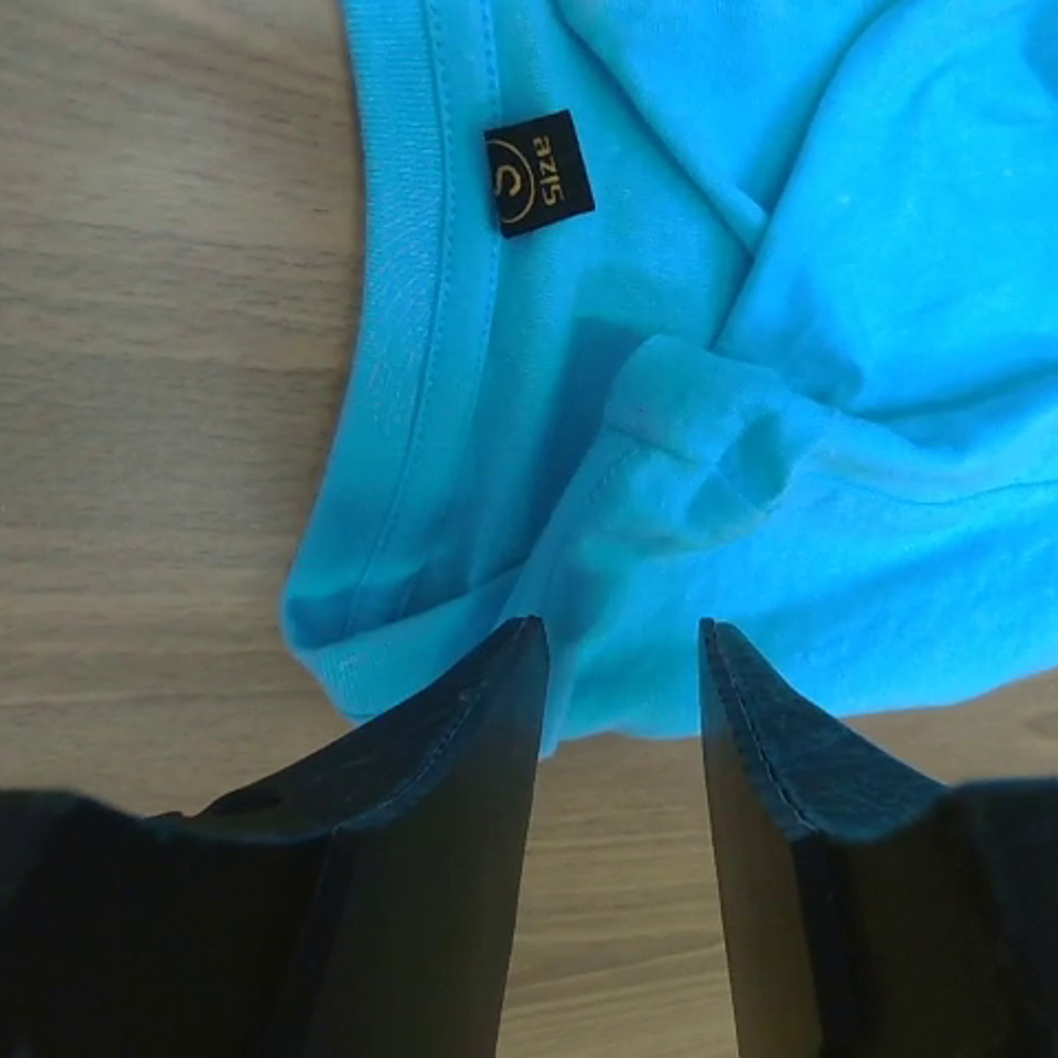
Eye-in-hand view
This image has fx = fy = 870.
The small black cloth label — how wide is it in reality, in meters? 0.016
